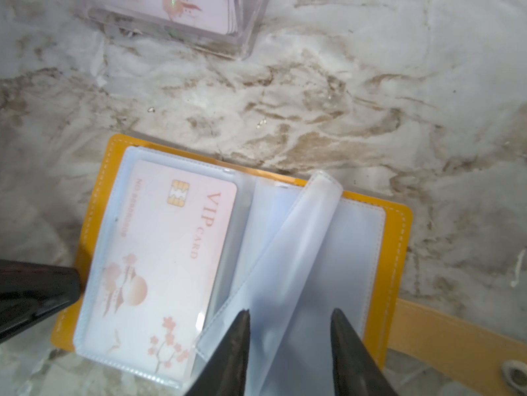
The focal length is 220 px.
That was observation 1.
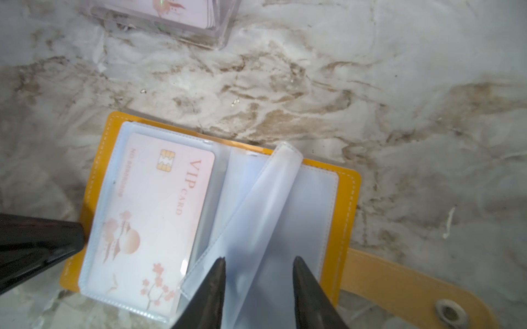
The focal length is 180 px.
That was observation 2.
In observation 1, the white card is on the left.
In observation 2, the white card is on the left.
